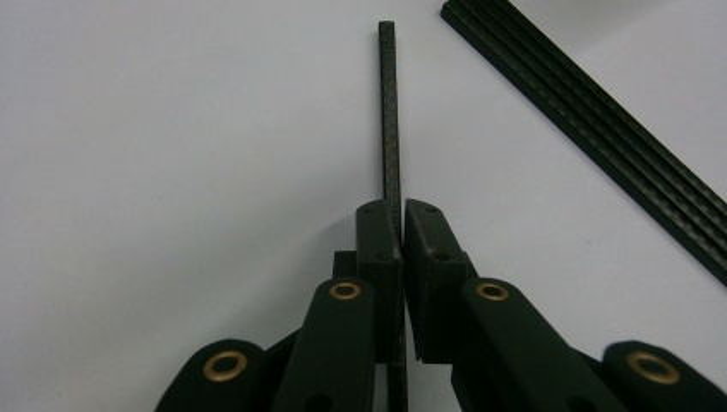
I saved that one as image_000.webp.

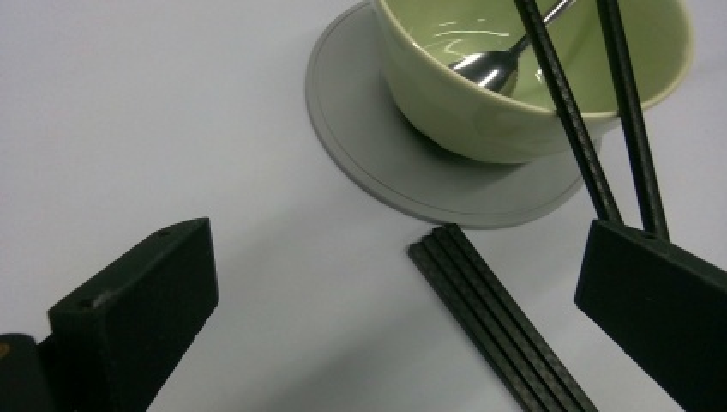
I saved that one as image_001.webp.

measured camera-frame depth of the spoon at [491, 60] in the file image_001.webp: 16.8 centimetres
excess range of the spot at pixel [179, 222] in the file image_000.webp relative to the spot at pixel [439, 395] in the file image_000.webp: 2.2 centimetres
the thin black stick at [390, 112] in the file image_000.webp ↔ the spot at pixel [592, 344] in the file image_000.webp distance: 9.5 centimetres
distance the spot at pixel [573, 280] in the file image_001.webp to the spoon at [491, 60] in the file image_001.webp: 10.5 centimetres
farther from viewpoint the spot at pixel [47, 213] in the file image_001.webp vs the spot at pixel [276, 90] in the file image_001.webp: the spot at pixel [276, 90] in the file image_001.webp
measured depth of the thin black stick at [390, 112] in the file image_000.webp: 12.8 centimetres
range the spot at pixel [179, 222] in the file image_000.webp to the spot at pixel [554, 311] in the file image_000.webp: 11.6 centimetres
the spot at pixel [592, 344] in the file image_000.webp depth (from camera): 10.8 centimetres
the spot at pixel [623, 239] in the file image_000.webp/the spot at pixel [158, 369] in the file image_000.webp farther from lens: the spot at pixel [623, 239] in the file image_000.webp
